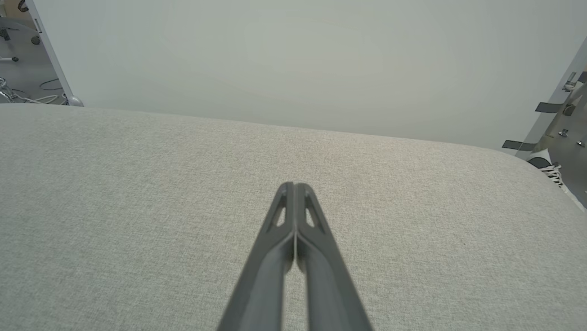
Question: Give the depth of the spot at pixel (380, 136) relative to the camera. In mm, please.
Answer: 470 mm

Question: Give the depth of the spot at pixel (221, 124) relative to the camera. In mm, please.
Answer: 463 mm

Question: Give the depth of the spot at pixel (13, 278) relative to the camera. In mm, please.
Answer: 217 mm

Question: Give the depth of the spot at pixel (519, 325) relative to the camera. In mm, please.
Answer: 219 mm

